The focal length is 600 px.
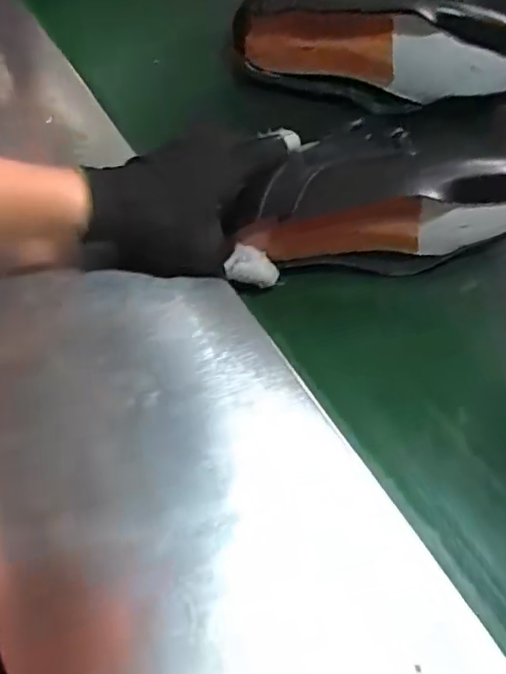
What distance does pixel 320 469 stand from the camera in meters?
0.377

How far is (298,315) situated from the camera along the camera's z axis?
44.2 centimetres

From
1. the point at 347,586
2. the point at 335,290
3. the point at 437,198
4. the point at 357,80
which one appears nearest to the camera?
the point at 347,586

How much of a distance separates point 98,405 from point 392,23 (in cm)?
38.7

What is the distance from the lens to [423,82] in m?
0.513

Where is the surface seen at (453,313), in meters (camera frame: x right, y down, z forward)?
(0.147, -0.019, 0.448)

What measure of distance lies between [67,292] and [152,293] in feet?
0.195

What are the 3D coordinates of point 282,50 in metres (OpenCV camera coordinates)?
(0.027, -0.261, 0.514)

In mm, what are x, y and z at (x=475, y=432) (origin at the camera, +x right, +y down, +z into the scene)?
(148, 62, 418)

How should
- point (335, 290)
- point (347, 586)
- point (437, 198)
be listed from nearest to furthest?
point (347, 586) → point (437, 198) → point (335, 290)

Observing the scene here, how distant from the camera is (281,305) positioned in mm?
447

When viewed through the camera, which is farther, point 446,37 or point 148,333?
point 446,37

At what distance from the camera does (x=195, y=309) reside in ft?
1.365

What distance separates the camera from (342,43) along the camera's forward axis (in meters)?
0.500

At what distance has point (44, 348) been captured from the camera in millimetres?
398

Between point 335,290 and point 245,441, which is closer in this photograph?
point 245,441

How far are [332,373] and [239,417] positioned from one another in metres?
0.081

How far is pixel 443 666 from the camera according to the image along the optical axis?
335 millimetres

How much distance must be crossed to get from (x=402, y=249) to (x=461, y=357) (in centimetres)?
8.8

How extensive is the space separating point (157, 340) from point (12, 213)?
12.3cm

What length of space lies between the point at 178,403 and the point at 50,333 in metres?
0.102

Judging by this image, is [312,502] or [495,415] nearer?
[312,502]

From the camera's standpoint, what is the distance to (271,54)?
52.1 cm
